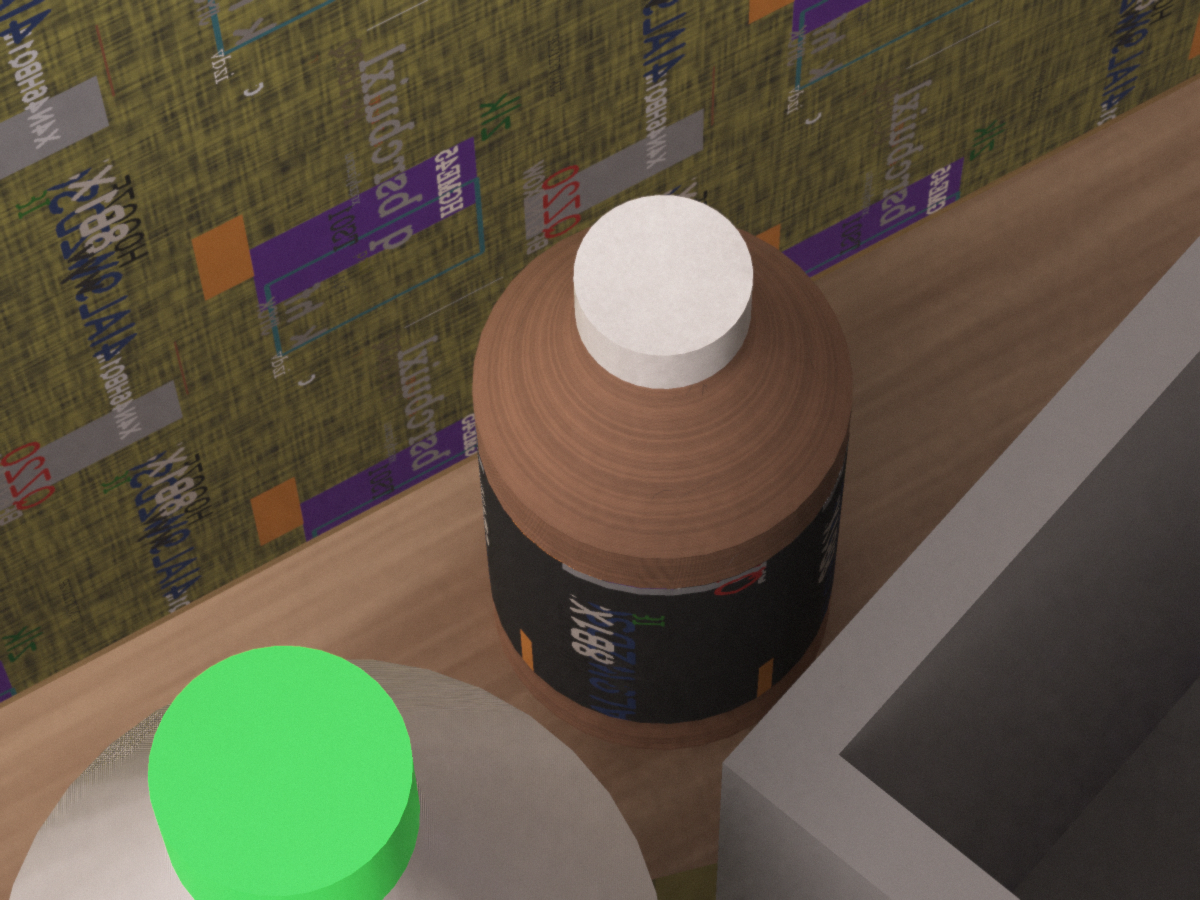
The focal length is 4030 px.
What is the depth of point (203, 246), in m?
1.036
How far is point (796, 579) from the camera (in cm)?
73.4
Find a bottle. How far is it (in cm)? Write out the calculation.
Location: (661, 473)
Edge pixels: (478, 456), (843, 489)
Size in the image = √((843 − 478)² + (489 − 456)²) = 366 px
Actual size ≈ 6.6 cm
Distance = focal length × actual size / size in the image = 4030 × 6.6 / 366 = 72.7 cm
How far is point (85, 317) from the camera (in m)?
1.034
